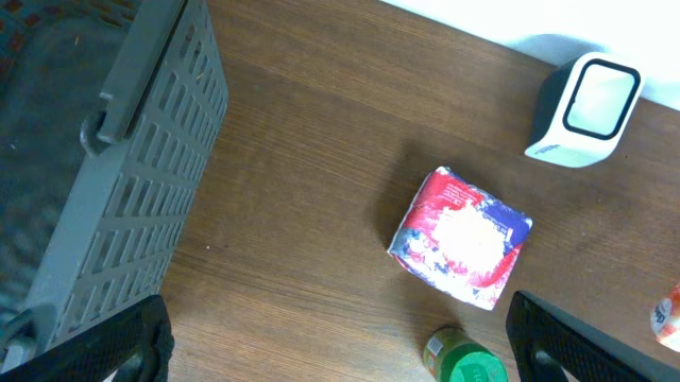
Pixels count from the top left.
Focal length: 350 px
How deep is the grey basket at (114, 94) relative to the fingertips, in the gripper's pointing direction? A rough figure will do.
Approximately 0.10 metres
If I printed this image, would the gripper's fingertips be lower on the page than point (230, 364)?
No
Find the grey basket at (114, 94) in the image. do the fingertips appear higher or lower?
Lower
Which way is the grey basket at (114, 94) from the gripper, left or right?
Left
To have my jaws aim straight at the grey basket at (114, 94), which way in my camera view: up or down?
Up
